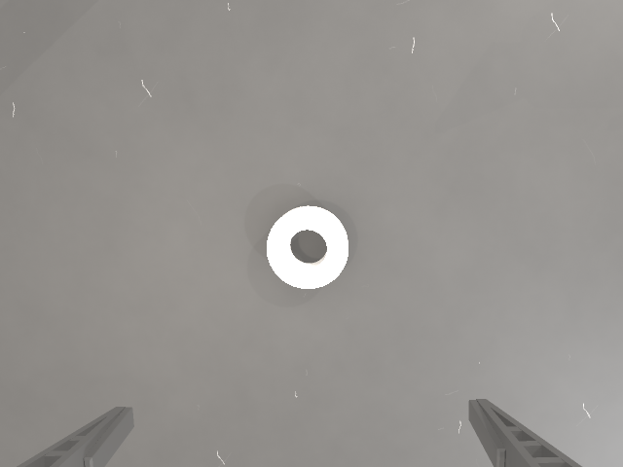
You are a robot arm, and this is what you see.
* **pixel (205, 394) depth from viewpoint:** 0.45 m
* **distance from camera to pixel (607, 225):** 0.41 m
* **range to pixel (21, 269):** 0.44 m
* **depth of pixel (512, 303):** 0.42 m
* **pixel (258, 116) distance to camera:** 0.41 m
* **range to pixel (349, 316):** 0.43 m
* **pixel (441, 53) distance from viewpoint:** 0.40 m
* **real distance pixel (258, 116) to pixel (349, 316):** 0.19 m
